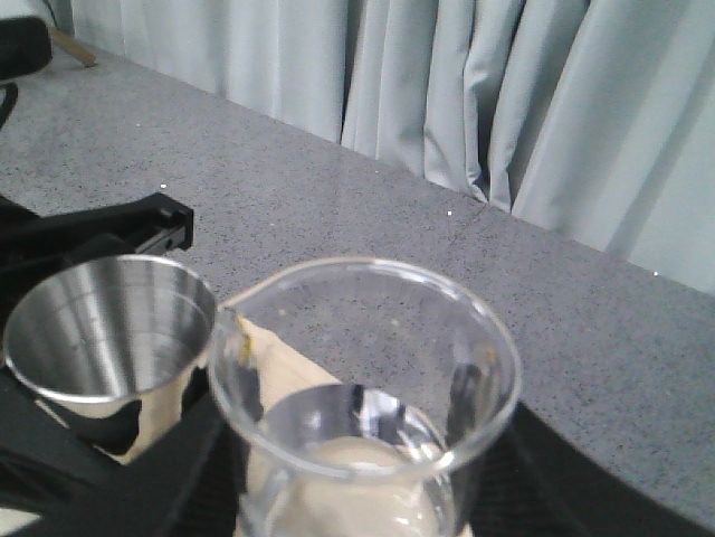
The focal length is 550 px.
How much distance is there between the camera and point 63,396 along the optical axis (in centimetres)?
11.5

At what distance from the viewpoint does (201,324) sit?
0.139 metres

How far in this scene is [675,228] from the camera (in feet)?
1.820

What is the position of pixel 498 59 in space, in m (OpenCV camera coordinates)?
(0.132, -0.189, 0.529)

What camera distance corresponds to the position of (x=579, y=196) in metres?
0.584

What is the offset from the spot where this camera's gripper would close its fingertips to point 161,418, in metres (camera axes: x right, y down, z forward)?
(-0.045, 0.004, 0.006)

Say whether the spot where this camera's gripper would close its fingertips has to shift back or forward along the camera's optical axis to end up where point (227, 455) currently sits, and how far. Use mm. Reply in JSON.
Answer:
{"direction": "back", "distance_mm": 25}

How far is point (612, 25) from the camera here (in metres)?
0.477

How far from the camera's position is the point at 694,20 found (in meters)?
0.476

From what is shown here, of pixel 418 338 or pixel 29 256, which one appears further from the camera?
pixel 29 256

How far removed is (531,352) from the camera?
445 millimetres

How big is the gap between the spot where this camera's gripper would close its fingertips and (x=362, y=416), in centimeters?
2.1

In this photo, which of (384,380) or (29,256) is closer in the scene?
(384,380)

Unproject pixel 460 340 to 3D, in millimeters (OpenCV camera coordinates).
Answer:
(18, 15, 99)

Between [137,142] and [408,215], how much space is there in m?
0.319

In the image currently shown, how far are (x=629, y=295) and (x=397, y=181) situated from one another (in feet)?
0.894

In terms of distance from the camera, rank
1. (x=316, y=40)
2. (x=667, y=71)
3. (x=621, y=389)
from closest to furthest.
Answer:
(x=621, y=389)
(x=667, y=71)
(x=316, y=40)

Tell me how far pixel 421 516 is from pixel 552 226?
0.559m

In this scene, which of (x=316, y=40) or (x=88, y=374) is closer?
(x=88, y=374)

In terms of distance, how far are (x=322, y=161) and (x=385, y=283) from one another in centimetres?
56.6

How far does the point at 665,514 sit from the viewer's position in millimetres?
66

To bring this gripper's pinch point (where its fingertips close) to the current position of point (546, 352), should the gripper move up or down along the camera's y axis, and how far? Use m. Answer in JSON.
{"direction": "down", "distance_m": 0.047}

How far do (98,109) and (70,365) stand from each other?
627 mm

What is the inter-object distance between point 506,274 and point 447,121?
7.26 inches

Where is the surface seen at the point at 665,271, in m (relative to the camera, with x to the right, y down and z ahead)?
(0.314, 0.015, 0.570)

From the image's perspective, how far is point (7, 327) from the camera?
0.419 ft

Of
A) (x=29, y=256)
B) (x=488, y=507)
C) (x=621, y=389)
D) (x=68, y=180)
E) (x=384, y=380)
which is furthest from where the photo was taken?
(x=68, y=180)
